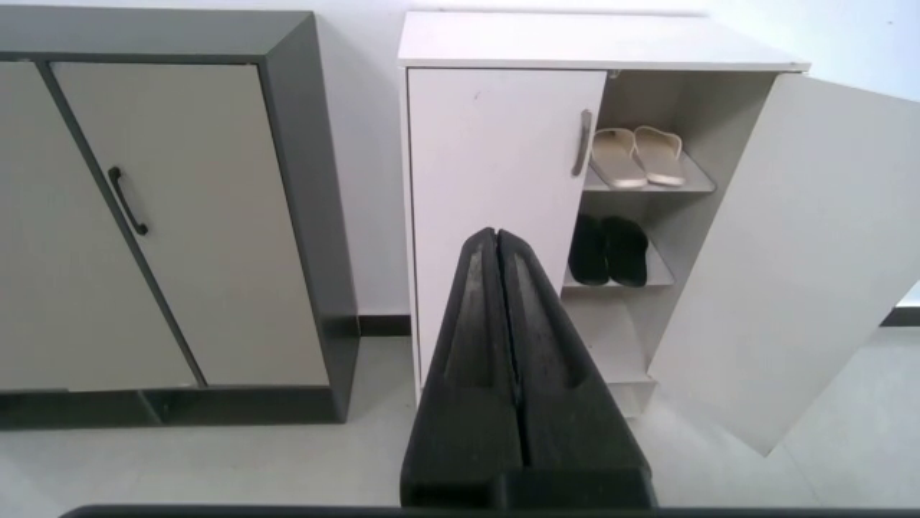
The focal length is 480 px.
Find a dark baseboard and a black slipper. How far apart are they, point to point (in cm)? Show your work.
Dark baseboard: at (378, 324), depth ~ 116.3 cm
Black slipper: at (627, 242), depth ~ 89.6 cm
Difference in the image plane ~ 53.9 cm
Depth difference = 116.3 - 89.6 = 26.7 cm
Distance = sqrt(difference in the image plane**2 + depth difference**2) = sqrt(53.9**2 + 26.7**2) = 60.2 cm
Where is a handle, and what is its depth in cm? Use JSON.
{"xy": [141, 229], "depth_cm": 67.7}
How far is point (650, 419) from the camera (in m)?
1.029
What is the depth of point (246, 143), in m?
0.602
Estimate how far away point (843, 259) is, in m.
0.604
